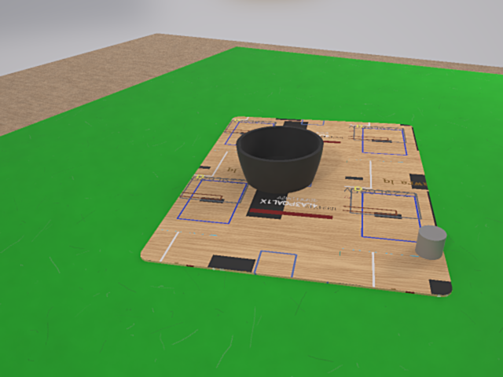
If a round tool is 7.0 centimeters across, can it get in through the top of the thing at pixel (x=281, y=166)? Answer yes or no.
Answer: yes
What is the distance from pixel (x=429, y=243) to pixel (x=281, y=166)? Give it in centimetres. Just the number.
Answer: 18.2
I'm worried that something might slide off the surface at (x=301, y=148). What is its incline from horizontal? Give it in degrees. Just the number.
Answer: 77
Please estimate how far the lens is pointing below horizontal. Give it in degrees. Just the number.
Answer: 30
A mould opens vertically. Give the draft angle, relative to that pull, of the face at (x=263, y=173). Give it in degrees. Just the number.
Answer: 11
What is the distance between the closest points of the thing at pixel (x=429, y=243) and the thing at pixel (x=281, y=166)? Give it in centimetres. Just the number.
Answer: 15.0
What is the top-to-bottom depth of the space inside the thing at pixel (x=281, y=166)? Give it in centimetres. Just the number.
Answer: 4.0
